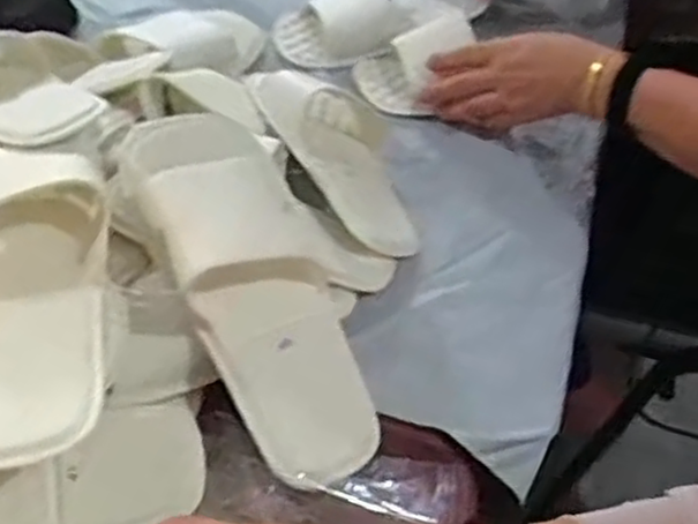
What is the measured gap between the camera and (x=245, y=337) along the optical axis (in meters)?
0.578

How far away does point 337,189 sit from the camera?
2.311 feet

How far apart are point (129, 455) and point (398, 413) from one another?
0.192m

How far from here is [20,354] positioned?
0.516 meters

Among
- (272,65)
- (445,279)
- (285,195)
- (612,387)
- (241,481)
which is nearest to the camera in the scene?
(241,481)

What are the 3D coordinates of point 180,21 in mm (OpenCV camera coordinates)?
(-158, -226, 811)

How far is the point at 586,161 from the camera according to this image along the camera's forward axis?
75.9 cm

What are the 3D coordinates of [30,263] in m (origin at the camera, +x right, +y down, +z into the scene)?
(-0.212, 0.001, 0.578)

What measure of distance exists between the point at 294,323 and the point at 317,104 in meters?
0.239

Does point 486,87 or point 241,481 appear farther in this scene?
point 486,87

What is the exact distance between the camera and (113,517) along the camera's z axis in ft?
2.003

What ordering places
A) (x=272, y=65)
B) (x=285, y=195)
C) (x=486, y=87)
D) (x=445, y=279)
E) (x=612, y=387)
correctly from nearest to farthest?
(x=285, y=195) < (x=445, y=279) < (x=486, y=87) < (x=272, y=65) < (x=612, y=387)

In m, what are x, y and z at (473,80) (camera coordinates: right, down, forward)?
(0.111, -0.162, 0.759)

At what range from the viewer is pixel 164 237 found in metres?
0.566

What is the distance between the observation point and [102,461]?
23.80 inches

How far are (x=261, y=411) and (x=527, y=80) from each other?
37.7cm

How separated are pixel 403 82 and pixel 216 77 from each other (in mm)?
179

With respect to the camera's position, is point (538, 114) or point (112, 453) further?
point (538, 114)

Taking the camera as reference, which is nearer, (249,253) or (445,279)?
(249,253)

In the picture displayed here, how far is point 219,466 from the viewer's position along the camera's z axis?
22.48 inches

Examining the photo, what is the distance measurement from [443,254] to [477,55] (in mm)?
184

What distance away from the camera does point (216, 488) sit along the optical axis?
568 mm

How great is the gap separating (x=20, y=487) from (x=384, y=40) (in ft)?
1.849
